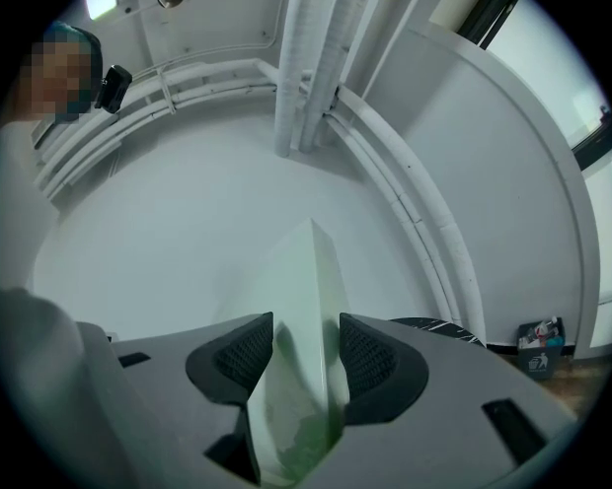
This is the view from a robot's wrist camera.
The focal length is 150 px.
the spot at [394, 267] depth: 90 cm
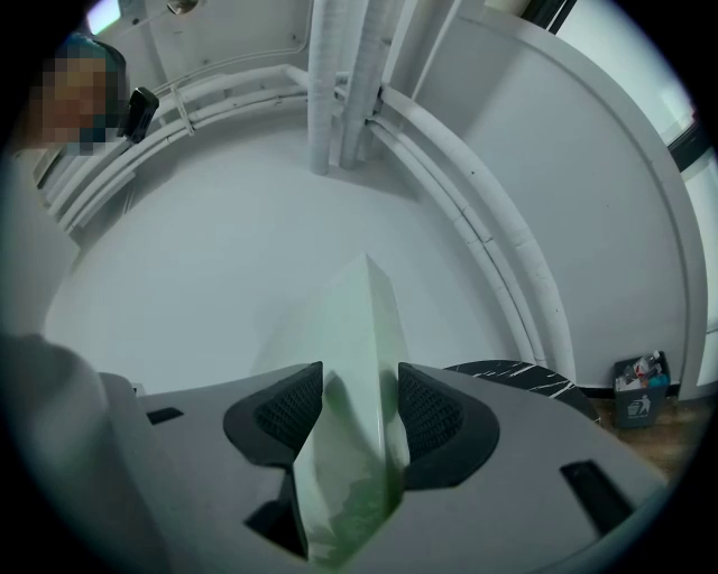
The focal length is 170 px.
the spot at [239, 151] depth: 84 cm
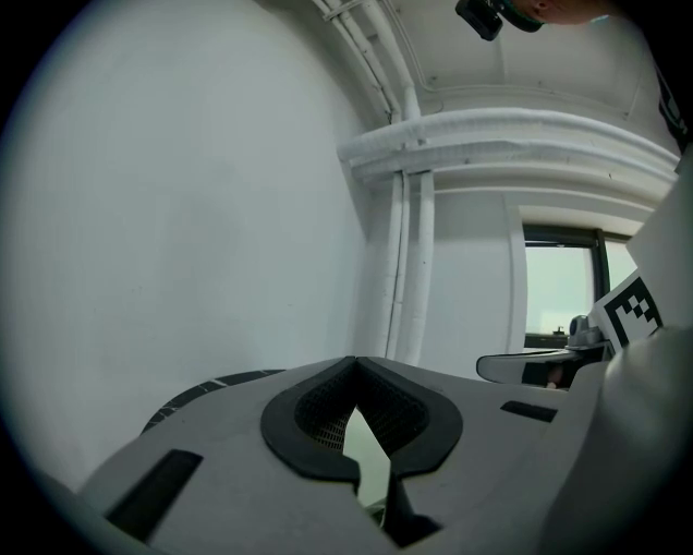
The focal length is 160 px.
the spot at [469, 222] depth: 87 cm
